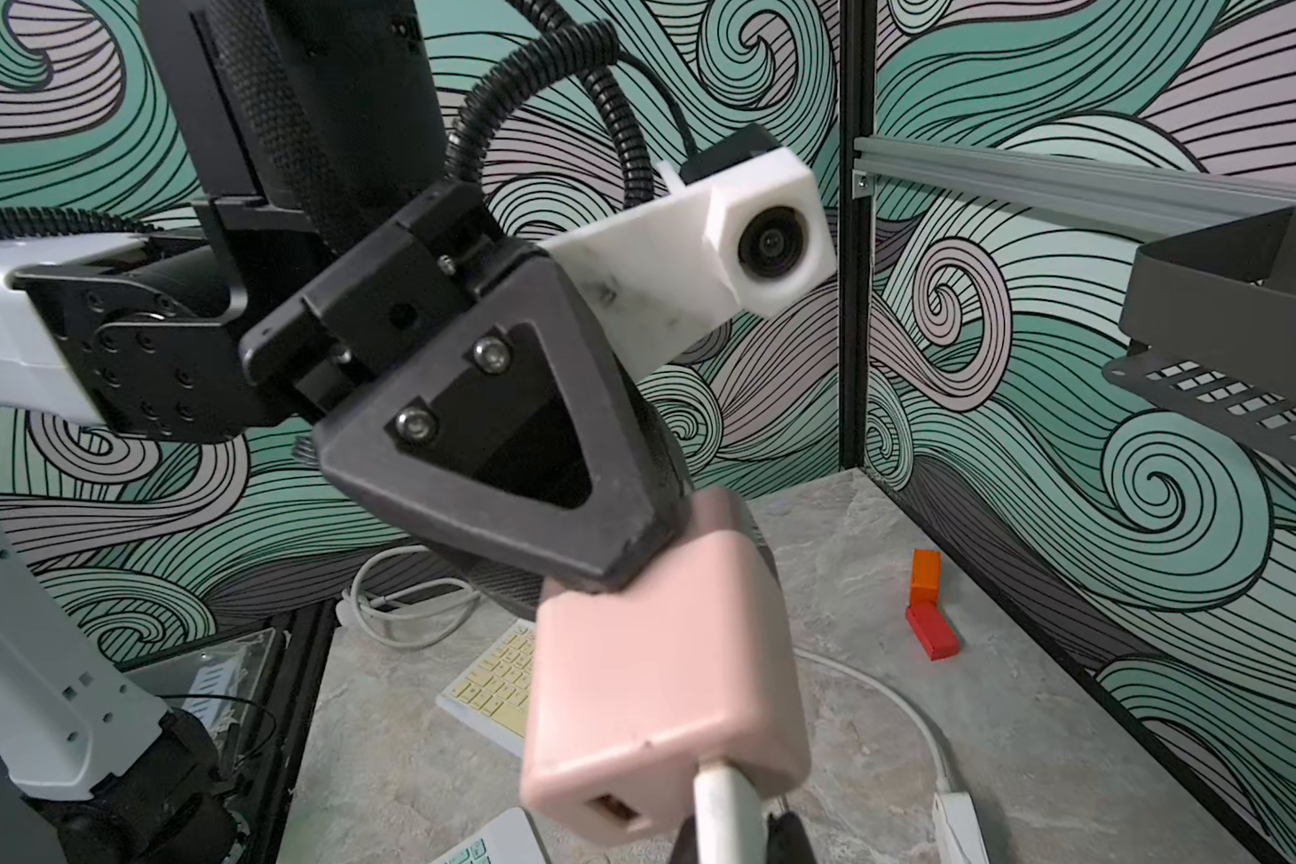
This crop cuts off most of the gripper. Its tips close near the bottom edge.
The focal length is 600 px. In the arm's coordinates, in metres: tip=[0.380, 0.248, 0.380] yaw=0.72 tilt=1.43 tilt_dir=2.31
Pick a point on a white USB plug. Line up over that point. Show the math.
White USB plug: at (726, 847)
Spot straight below the gripper: (733, 847)
Offset right in the picture ≈ 0.001 m
Offset up in the picture ≈ -0.010 m
Picture right, in the arm's axes = (cos(yaw), sin(yaw)) = (cos(0.72), sin(0.72)) = (0.752, 0.659)
Picture up, in the arm's axes = (-sin(yaw), cos(yaw)) = (-0.659, 0.752)
Move = offset right × picture right + offset up × picture up = 0.001 × (0.752, 0.659) + (-0.010) × (-0.659, 0.752) = (0.007, -0.007) m
Goal = tip + move = (0.380, 0.248) + (0.007, -0.007) = (0.387, 0.241) m
Distance to move = √(0.007² + (-0.007)²) = 0.010 m
Lined up before the move (within 0.02 m)? 0.010 < 0.02, so yes
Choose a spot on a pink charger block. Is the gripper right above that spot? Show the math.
Pink charger block: at (664, 690)
Spot straight below the gripper: (733, 847)
Offset right in the picture ≈ -0.008 m
Offset up in the picture ≈ 0.010 m
Picture right, in the arm's axes = (cos(yaw), sin(yaw)) = (cos(0.72), sin(0.72)) = (0.752, 0.659)
Picture up, in the arm's axes = (-sin(yaw), cos(yaw)) = (-0.659, 0.752)
Move = offset right × picture right + offset up × picture up = -0.008 × (0.752, 0.659) + 0.010 × (-0.659, 0.752) = (-0.013, 0.002) m
Goal = tip + move = (0.380, 0.248) + (-0.013, 0.002) = (0.367, 0.250) m
Distance to move = √((-0.013)² + 0.002²) = 0.013 m
Lined up (within 0.02 m)? 0.013 < 0.02, so yes
